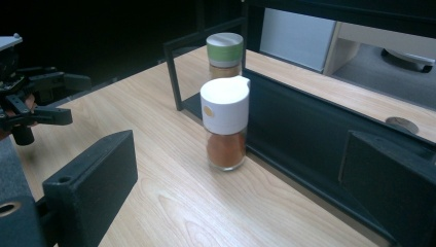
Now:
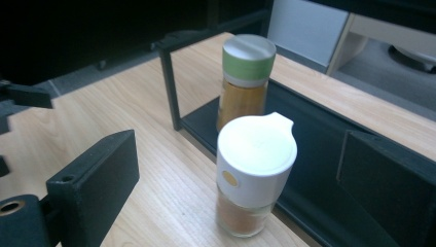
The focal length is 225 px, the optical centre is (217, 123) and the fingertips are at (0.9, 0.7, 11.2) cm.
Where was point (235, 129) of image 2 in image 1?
[211, 84]
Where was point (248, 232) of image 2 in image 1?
[229, 164]
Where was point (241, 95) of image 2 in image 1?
[222, 73]
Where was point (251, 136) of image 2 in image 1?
[222, 87]
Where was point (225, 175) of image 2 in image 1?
[205, 109]
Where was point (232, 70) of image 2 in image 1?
[214, 55]
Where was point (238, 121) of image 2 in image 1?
[213, 81]
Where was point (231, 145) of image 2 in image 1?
[209, 91]
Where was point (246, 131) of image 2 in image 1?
[219, 85]
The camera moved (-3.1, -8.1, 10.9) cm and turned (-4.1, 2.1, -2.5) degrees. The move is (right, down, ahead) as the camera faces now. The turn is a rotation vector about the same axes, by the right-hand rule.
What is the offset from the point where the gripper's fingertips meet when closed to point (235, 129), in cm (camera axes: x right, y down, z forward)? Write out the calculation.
Match in image 1: (211, 84)
Lens distortion: small
Corrected for the turn = (211, 84) rotated by (4.1, -2.1, 2.5) degrees = (205, 67)
Shift in y = 67 - 129 = -62 px
Pixels from centre = 67 - 123 = -56 px
Depth = (focal length * move down - pixels from centre * move ahead) / shift = (225 * (-8.1) - (-56) * 10.9) / (-62) = (-1822.5 - (-610.4)) / (-62) = -1212.1 / (-62) = 19.5 cm
Right of the camera = (x - centre x) * depth / focal length = (235 - 217) * 19.5 / 225 = 1.6 cm
Down from the camera = (y - centre y) * depth / focal length = (129 - 123) * 19.5 / 225 = 0.5 cm
Offset = (right, down, depth) - fingertips = (1.6, 0.5, 19.5) - (0.9, 0.7, 11.2) = (0.7, -0.2, 8.3) cm
Between the fingers? no
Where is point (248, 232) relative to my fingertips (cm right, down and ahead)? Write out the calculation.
Match in image 1: (229, 164)
Lens distortion: small
Corrected for the turn = (229, 164) rotated by (4.1, -2.1, 2.5) degrees = (219, 148)
Shift in y = 148 - 232 = -84 px
Pixels from centre = 148 - 123 = 25 px
Depth = (focal length * move down - pixels from centre * move ahead) / shift = (225 * (-8.1) - 25 * 10.9) / (-84) = (-1822.5 - 272.5) / (-84) = -2095 / (-84) = 24.9 cm
Right of the camera = (x - centre x) * depth / focal length = (248 - 217) * 24.9 / 225 = 3.4 cm
Down from the camera = (y - centre y) * depth / focal length = (232 - 123) * 24.9 / 225 = 12.1 cm
Offset = (right, down, depth) - fingertips = (3.4, 12.1, 24.9) - (0.9, 0.7, 11.2) = (2.5, 11.4, 13.7) cm
Between the fingers? no
